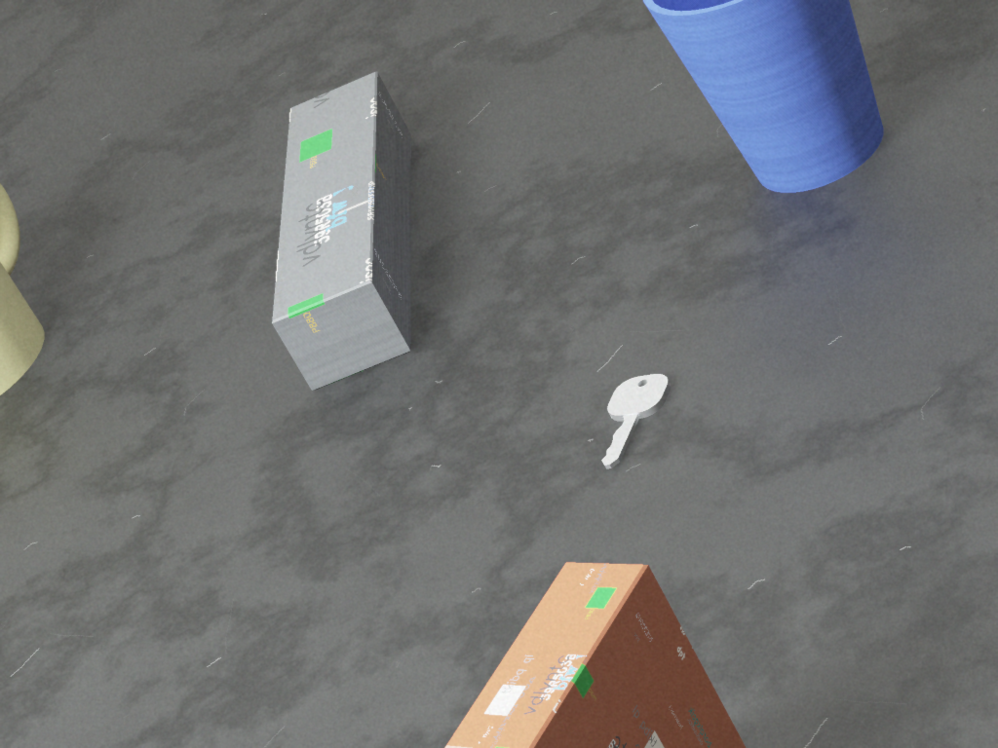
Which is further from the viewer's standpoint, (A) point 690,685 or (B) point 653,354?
(B) point 653,354

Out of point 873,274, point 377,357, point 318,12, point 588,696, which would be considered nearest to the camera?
point 588,696

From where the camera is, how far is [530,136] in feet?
3.878

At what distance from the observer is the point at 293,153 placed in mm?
1184

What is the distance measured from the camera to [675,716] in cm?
75.7

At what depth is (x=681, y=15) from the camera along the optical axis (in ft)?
3.275

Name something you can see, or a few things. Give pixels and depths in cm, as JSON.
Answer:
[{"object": "key", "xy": [633, 408], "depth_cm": 96.9}]

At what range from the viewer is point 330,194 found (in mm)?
1136

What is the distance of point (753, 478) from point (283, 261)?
27.5cm

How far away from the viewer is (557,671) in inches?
28.59

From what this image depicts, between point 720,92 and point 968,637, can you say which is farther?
point 720,92

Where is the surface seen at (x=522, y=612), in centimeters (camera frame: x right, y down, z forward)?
(0.8, 8.0, 90.5)

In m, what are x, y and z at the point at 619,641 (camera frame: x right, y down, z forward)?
(0.033, 0.073, 0.737)

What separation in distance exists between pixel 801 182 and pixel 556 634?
0.349 meters

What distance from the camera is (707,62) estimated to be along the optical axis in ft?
3.320

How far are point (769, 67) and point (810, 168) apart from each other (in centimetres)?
5.0

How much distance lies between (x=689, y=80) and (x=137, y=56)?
413 millimetres

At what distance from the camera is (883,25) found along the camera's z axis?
1.123 meters
